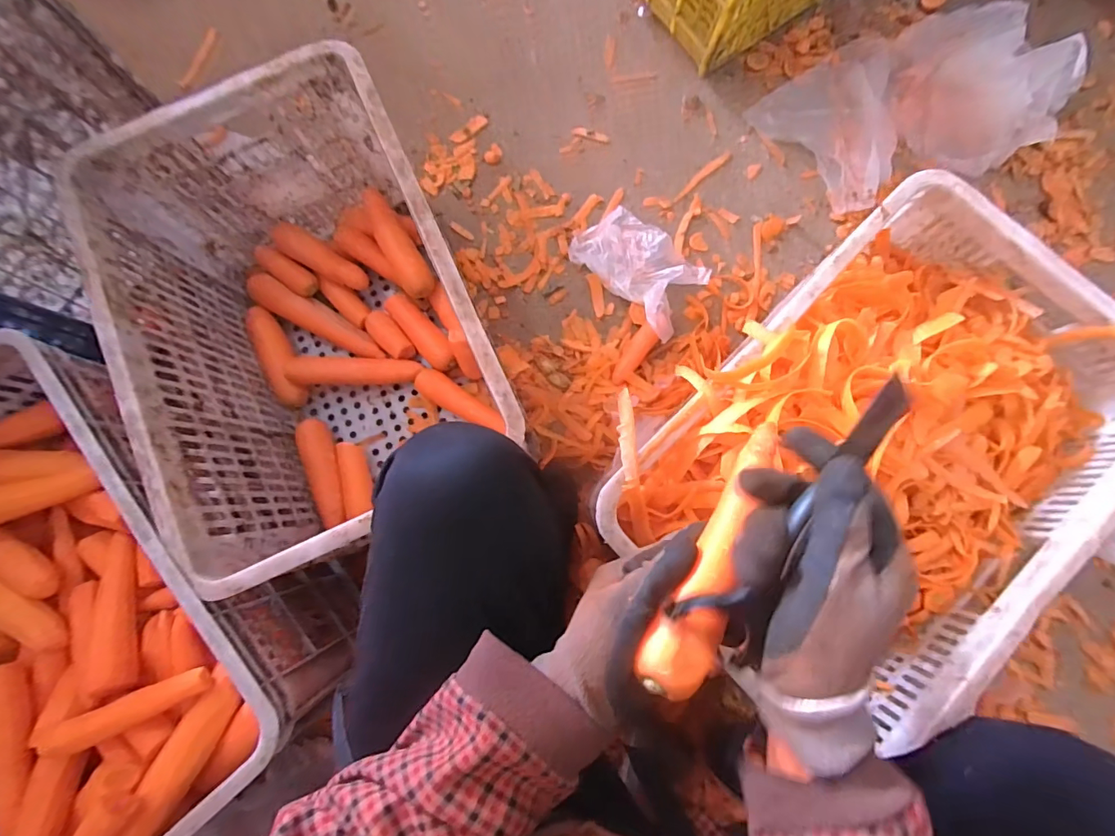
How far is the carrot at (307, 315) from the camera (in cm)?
72.0
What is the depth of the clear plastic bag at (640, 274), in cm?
74.3
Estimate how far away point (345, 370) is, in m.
0.675
